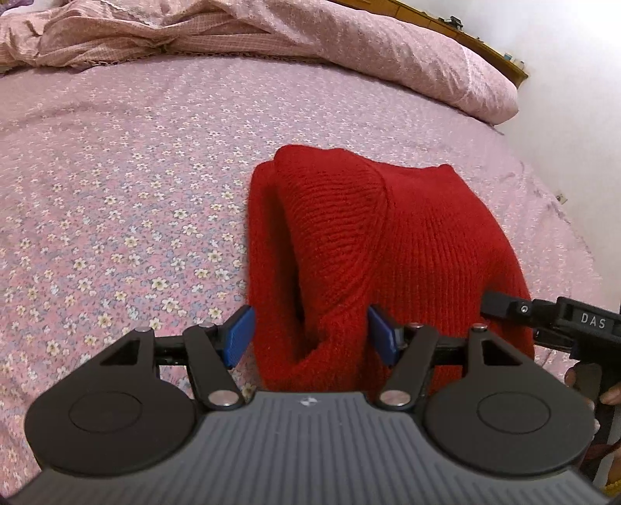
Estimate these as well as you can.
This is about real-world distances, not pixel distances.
[request] How long would a straight line from the spot at (x=458, y=169) to the spot at (x=181, y=344) be?
[reply] ~491 millimeters
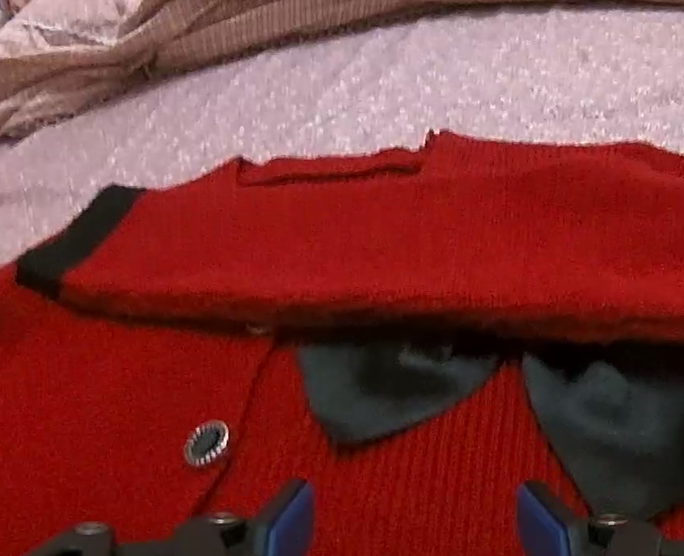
[request] How long would a straight line from the spot at (x=75, y=361) to the spot at (x=521, y=444) be?
[reply] ~222 millimeters
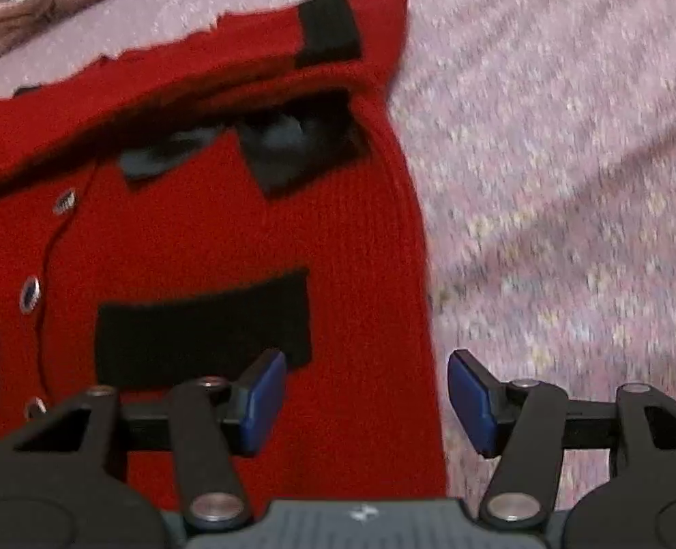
[request] How long would a straight line from the spot at (x=239, y=419) to the spot at (x=627, y=262) be?
[reply] ~183 millimeters
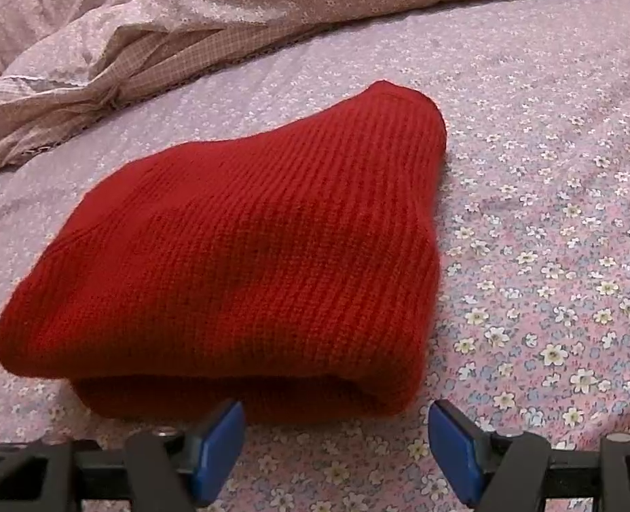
[request] How long would a straight line from the spot at (x=628, y=125) to the spot at (x=98, y=126) be?
[reply] ~726 millimeters
